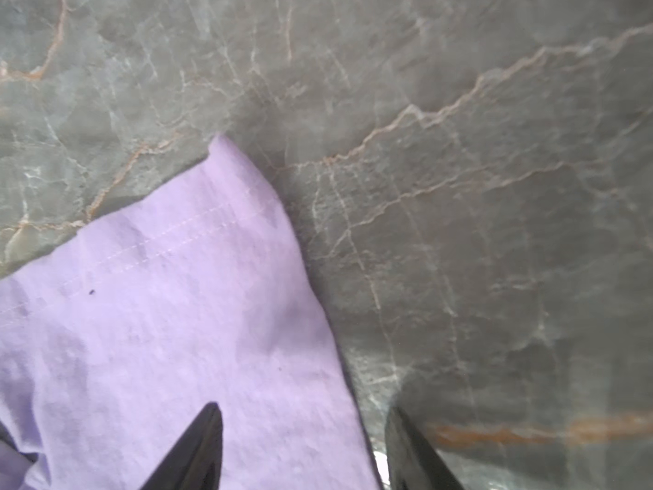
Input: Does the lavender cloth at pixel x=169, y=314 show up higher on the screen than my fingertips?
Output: Yes.
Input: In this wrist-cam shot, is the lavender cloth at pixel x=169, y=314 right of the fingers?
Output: No.
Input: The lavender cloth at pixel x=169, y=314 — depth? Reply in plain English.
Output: The lavender cloth at pixel x=169, y=314 lies at roughly 12.1cm from the camera.
